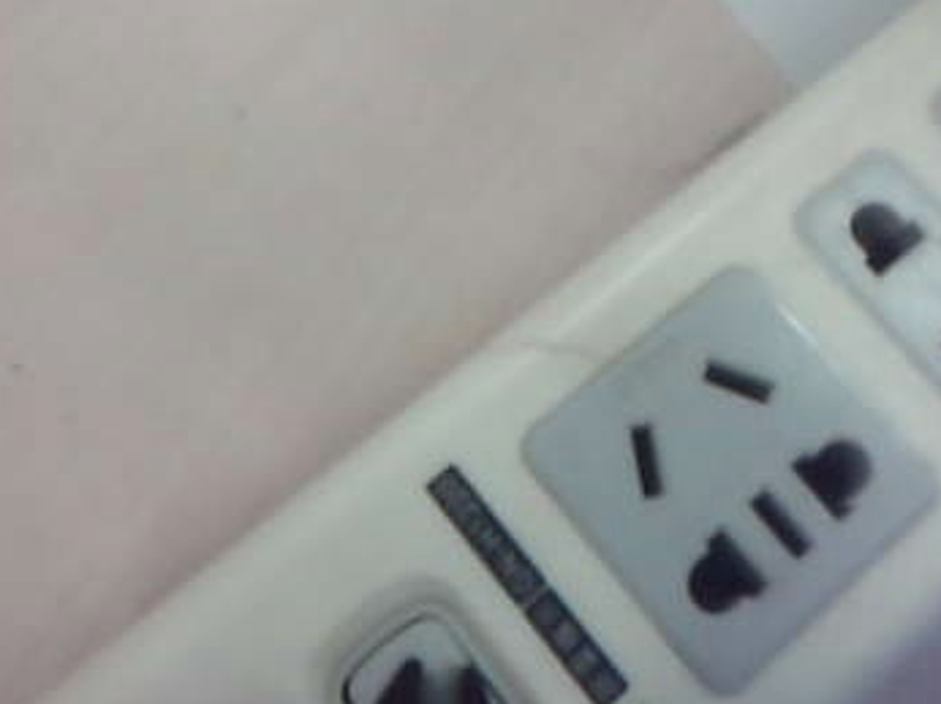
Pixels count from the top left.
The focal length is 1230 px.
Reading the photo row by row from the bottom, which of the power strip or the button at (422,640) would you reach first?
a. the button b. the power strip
a. the button
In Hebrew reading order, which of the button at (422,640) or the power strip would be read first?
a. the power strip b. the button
a. the power strip
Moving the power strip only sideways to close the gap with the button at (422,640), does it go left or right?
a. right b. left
b. left
